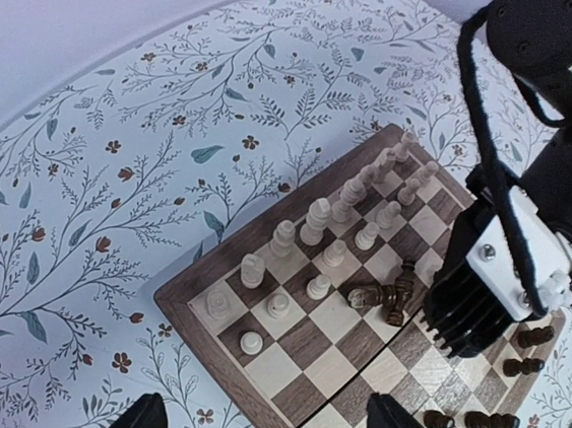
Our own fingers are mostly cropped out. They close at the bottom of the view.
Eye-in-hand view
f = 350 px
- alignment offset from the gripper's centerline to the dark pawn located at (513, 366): right by 21.3 cm, down by 11.3 cm
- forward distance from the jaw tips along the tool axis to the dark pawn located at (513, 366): 10.0 cm
